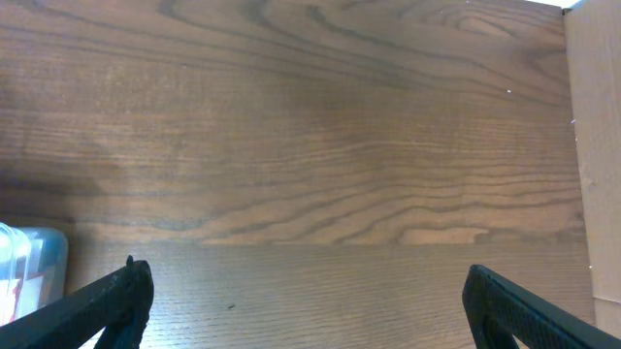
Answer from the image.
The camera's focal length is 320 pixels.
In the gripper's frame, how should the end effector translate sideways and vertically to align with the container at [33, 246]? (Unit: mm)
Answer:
left 215; down 82
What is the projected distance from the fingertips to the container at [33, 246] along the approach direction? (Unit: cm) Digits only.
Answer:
12.4
